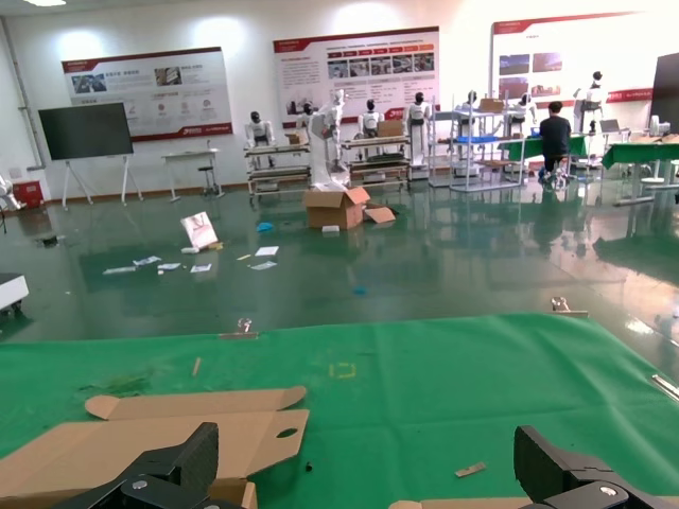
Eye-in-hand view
<question>point x=626, y=264 further than 710 cm from cam</question>
<answer>No.</answer>
<question>What's the depth to point x=19, y=379 (centimeters)? Use a full sentence.</question>
<answer>The depth of point x=19, y=379 is 66 cm.</answer>
<question>Length of the straight line joining point x=651, y=335 and point x=19, y=379 (centimeters)? Use a full sentence.</question>
<answer>Point x=651, y=335 and point x=19, y=379 are 264 cm apart.</answer>
<question>Let me know the depth of point x=651, y=335. [centimeters] Use a full sentence.</question>
<answer>From where the picture was taken, point x=651, y=335 is about 217 cm away.</answer>
<question>The holed lid at x=160, y=435 is less than 20 cm from camera, true?</question>
<answer>No.</answer>
<question>Does the camera see point x=54, y=57 at a greater distance than point x=448, y=209?</question>
<answer>Yes.</answer>
<question>From where this photo was taken, how far away is point x=544, y=398 (centimeters)? Use a full sentence.</question>
<answer>Relative to the camera, point x=544, y=398 sits at a depth of 53 cm.</answer>
